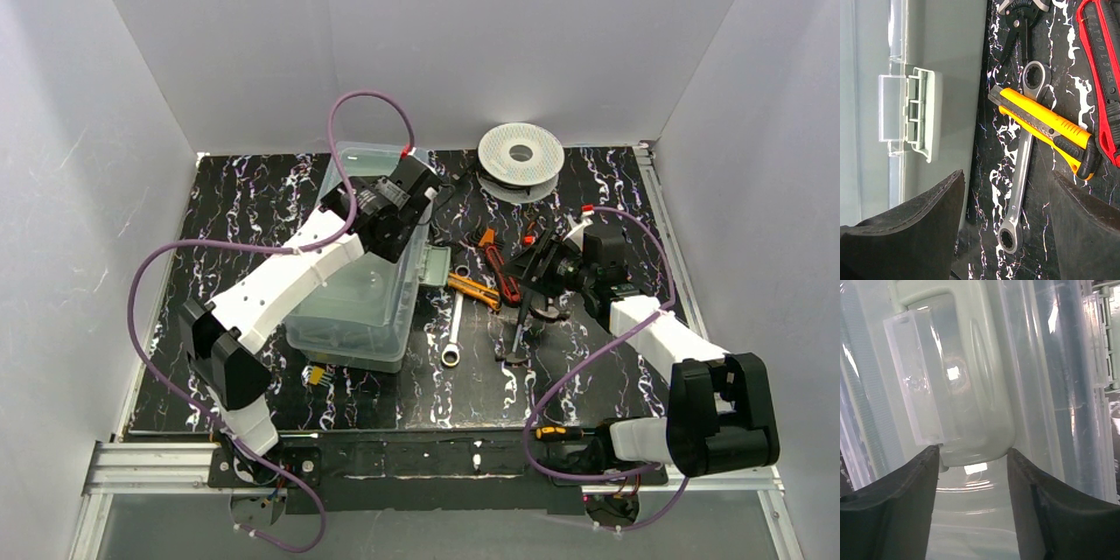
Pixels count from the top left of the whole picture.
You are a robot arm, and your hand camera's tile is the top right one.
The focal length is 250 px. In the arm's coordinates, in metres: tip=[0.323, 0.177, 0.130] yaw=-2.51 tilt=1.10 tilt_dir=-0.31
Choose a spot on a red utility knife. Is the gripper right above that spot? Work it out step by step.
Red utility knife: pixel (1113, 87)
Spot straight below the gripper: (1088, 157)
Gap right in the picture: about 0.020 m
Gap up in the picture: about 0.056 m
Picture right, in the arm's axes = (cos(yaw), sin(yaw)) = (cos(-2.51), sin(-2.51)) = (-0.807, -0.590)
Picture up, in the arm's axes = (-sin(yaw), cos(yaw)) = (0.590, -0.807)
Move = gap right * picture right + gap up * picture up = 0.020 * (-0.807, -0.590) + 0.056 * (0.590, -0.807) = (0.017, -0.057) m
New position = tip + move = (0.323, 0.177) + (0.017, -0.057) = (0.340, 0.120) m
Length of the move = sqrt(0.017^2 + (-0.057)^2) = 0.059 m
Lined up (within 0.02 m)? 0.059 >= 0.02, so no
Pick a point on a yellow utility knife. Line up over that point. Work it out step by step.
Yellow utility knife: pixel (1046, 131)
Spot straight below the gripper: (1088, 157)
Gap right in the picture: about -0.045 m
Gap up in the picture: about 0.022 m
Picture right, in the arm's axes = (cos(yaw), sin(yaw)) = (cos(-2.51), sin(-2.51)) = (-0.807, -0.590)
Picture up, in the arm's axes = (-sin(yaw), cos(yaw)) = (0.590, -0.807)
Move = gap right * picture right + gap up * picture up = -0.045 * (-0.807, -0.590) + 0.022 * (0.590, -0.807) = (0.049, 0.009) m
New position = tip + move = (0.323, 0.177) + (0.049, 0.009) = (0.372, 0.186) m
Length of the move = sqrt(0.049^2 + 0.009^2) = 0.050 m
Lined up before the move (within 0.02 m)? 0.050 >= 0.02, so no
